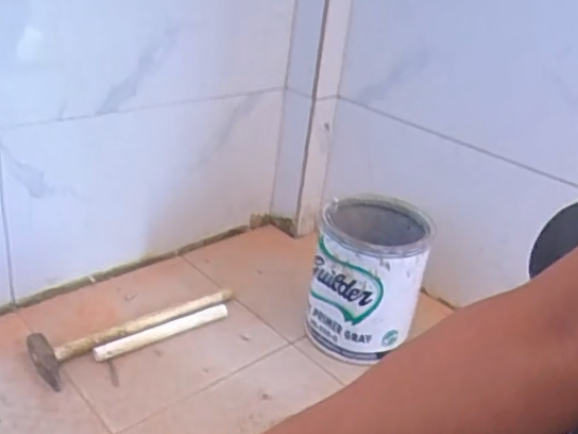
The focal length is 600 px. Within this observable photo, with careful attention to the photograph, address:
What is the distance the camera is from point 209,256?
1141mm

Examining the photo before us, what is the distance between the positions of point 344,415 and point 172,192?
72.5 cm

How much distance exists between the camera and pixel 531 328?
1.239ft

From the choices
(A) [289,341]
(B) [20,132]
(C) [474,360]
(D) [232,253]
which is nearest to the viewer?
(C) [474,360]

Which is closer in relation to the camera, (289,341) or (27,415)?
(27,415)

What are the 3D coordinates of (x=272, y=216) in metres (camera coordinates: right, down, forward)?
(-0.034, -0.001, 1.264)

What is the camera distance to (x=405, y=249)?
2.728 ft

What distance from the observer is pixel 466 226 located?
3.462 ft

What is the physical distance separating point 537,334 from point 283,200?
2.984 ft

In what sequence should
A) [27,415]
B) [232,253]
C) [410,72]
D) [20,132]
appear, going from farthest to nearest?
[232,253] > [410,72] > [20,132] > [27,415]

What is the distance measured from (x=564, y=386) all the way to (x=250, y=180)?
2.880 ft

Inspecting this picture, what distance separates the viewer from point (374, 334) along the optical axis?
0.885 metres

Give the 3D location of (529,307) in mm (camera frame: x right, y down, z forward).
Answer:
(153, 58, 384)

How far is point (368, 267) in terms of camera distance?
827 mm

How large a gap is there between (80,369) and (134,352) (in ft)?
0.249

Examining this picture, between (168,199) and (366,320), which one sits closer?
(366,320)

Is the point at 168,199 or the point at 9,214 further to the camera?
the point at 168,199

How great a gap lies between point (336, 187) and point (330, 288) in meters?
0.339

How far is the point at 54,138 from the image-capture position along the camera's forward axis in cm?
88.2

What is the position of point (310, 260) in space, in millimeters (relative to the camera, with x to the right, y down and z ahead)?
(42, 83, 1164)

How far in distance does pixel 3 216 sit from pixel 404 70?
687 mm

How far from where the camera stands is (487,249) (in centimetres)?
104.2

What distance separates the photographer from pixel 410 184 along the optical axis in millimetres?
1065
